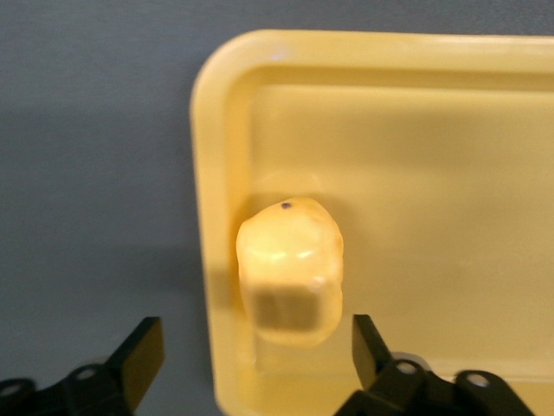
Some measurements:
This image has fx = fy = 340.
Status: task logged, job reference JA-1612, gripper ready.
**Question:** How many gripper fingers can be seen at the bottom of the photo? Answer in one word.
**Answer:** Two

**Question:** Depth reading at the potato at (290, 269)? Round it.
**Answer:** 15 cm.

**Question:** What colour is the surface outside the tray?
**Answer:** Dark grey

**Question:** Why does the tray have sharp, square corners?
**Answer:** The tray's visible corner is actually rounded, not sharp and square.

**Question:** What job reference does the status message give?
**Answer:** JA-1612

